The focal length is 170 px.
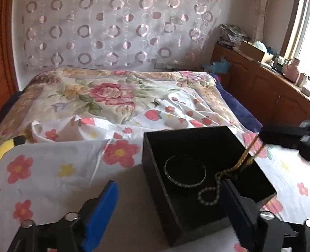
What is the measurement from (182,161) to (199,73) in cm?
124.0

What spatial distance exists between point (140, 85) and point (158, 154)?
893 millimetres

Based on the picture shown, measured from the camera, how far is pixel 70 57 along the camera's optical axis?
63.84 inches

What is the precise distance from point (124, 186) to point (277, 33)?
2199 mm

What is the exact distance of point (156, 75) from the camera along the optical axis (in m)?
1.21

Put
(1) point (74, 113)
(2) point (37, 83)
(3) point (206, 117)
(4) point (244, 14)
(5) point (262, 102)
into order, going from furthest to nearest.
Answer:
(4) point (244, 14) > (5) point (262, 102) > (2) point (37, 83) > (3) point (206, 117) > (1) point (74, 113)

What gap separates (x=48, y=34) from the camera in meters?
1.36

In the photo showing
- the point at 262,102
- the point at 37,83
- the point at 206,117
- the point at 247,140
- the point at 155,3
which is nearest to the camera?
the point at 247,140

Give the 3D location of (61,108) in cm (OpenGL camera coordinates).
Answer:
(-46.7, 9.5, -75.1)

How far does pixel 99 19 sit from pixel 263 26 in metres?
1.89

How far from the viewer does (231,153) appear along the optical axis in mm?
222

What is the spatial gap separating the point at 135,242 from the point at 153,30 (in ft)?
6.40

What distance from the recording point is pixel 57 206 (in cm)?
16.3

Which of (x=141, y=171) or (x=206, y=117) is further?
(x=206, y=117)

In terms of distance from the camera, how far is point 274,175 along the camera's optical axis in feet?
0.78

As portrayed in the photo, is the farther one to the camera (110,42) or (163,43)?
(163,43)

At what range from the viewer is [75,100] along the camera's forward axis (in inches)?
32.58

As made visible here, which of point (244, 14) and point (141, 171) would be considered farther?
point (244, 14)

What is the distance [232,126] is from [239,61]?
1241mm

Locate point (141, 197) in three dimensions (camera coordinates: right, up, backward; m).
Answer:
(-0.017, -0.086, -0.193)

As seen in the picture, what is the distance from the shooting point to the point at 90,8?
4.420 feet

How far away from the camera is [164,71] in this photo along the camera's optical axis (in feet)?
6.62

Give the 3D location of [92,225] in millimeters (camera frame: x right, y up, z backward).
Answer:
(-33, -49, -69)
